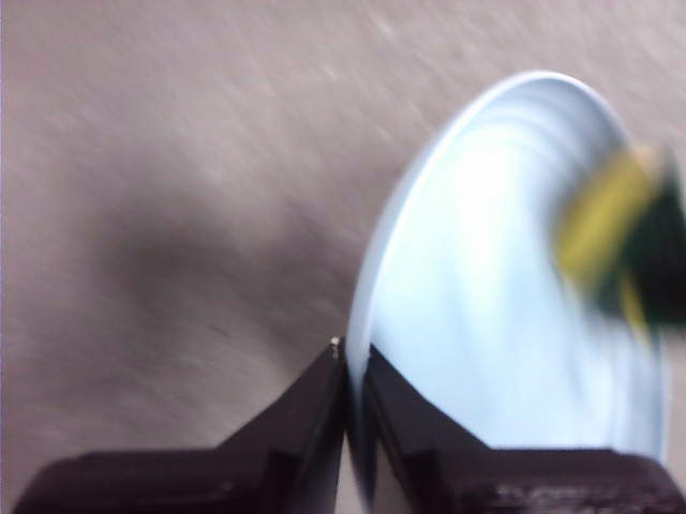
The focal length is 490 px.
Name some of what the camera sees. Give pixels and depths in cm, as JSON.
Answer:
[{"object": "plate", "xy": [493, 321], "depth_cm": 17.6}]

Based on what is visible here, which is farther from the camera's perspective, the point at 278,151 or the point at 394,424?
the point at 278,151

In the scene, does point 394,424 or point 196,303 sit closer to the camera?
point 394,424

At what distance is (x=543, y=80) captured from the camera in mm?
174

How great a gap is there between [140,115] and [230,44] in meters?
0.094

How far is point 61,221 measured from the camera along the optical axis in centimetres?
28.3

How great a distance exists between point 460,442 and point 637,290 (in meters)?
0.165

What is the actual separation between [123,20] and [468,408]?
35.7cm

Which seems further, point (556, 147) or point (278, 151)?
point (278, 151)

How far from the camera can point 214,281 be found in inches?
11.32

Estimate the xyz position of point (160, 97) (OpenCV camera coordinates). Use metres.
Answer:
(-0.131, -0.110, 0.334)

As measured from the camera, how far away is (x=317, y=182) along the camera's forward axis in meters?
0.335

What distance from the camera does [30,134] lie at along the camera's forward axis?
301mm

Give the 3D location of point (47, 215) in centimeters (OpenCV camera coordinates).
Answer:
(-17.5, -2.4, 28.3)

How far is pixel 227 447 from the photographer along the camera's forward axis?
8.0 centimetres

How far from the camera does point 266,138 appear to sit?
34.1 centimetres

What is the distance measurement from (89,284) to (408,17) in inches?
13.55

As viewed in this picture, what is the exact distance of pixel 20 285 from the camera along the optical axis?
0.264 meters
